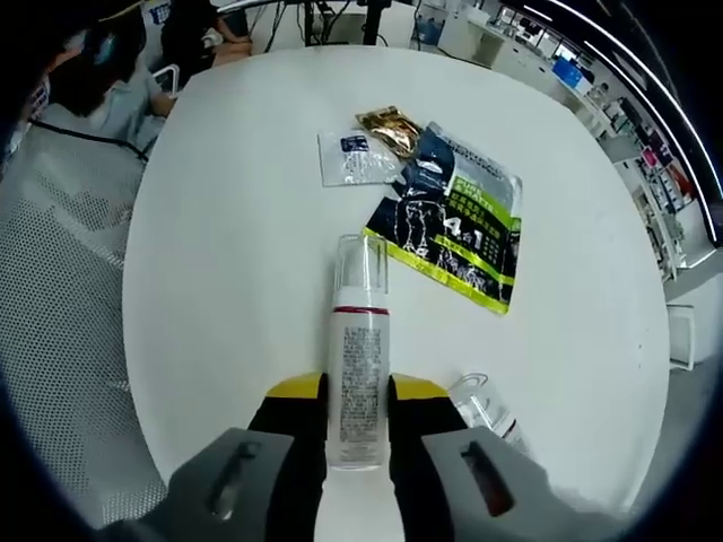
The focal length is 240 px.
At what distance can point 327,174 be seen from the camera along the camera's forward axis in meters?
0.168

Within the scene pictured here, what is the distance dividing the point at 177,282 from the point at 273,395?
0.110 m

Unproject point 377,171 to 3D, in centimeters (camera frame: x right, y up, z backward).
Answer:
(1.5, 7.8, -17.4)

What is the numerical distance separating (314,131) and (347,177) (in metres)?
0.066

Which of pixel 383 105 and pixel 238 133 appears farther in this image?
pixel 383 105

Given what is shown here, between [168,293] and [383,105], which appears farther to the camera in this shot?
[383,105]

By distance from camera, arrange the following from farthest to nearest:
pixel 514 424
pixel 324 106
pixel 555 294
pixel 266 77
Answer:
pixel 266 77 → pixel 324 106 → pixel 555 294 → pixel 514 424

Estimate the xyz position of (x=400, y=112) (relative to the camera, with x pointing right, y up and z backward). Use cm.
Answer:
(4.3, 16.7, -20.8)

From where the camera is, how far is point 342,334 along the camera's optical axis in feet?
0.354

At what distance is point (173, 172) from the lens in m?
0.157

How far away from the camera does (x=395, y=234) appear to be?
0.157 metres

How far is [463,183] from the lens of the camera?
0.591ft

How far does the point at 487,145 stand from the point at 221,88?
348 millimetres

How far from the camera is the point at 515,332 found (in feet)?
0.470

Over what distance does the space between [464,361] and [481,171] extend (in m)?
0.172

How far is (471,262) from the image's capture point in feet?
0.513

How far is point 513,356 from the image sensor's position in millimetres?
137

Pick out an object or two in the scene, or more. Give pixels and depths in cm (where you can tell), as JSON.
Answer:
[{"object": "person", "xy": [102, 79]}, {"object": "gold packet", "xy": [390, 125], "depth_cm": 19.4}, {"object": "white round table", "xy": [226, 248], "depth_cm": 14.0}, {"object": "white pump bottle", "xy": [358, 339], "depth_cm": 10.6}, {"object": "white packet", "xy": [356, 159], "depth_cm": 17.6}, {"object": "black-and-green sachet", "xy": [458, 215], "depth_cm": 16.8}]
